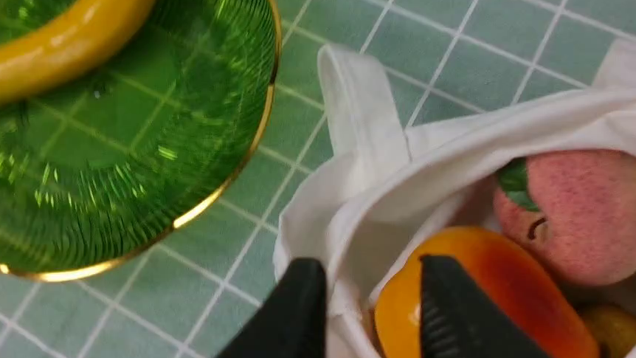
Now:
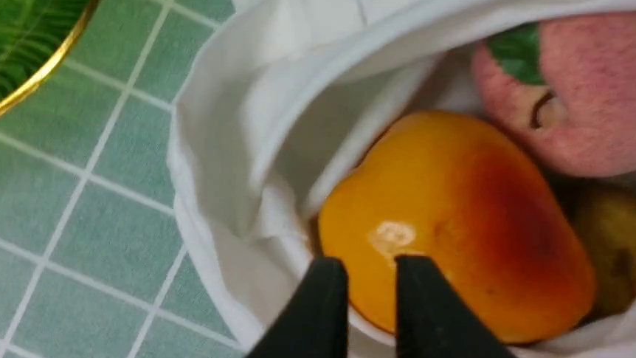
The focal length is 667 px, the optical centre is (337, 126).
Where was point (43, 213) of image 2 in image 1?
[190, 311]
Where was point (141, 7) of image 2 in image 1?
[277, 167]
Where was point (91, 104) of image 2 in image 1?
[235, 232]
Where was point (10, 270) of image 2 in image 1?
[159, 353]
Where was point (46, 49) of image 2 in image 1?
[211, 189]
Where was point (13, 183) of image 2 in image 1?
[174, 286]
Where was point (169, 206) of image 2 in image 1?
hidden
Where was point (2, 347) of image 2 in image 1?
out of view
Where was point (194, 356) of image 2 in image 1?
out of view
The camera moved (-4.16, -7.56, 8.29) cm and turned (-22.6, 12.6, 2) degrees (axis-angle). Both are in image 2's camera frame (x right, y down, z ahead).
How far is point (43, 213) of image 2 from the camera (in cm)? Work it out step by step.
Same point in image 1: (190, 311)
Lens distortion: small
Corrected for the turn = (190, 311) rotated by (22.6, -12.6, -2) degrees = (34, 53)
Parallax in y = 53 − 213 = -160 px
Pixels from centre = 53 − 126 = -73 px
Depth = (focal length × move down − pixels from centre × move ahead) / parallax = (667 × (-7.56) − (-73) × 8.29) / (-160) = (-5042.52 − (-605.17)) / (-160) = -4437.35 / (-160) = 27.7 cm
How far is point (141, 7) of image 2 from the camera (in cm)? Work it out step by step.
Same point in image 1: (277, 167)
Lens distortion: small
Corrected for the turn = (277, 167) rotated by (22.6, -12.6, -2) degrees = (110, -105)
Parallax in y = -105 − 7 = -112 px
Pixels from centre = -105 − 126 = -231 px
Depth = (focal length × move down − pixels from centre × move ahead) / parallax = (667 × (-7.56) − (-231) × 8.29) / (-112) = (-5042.52 − (-1914.99)) / (-112) = -3127.53 / (-112) = 27.9 cm
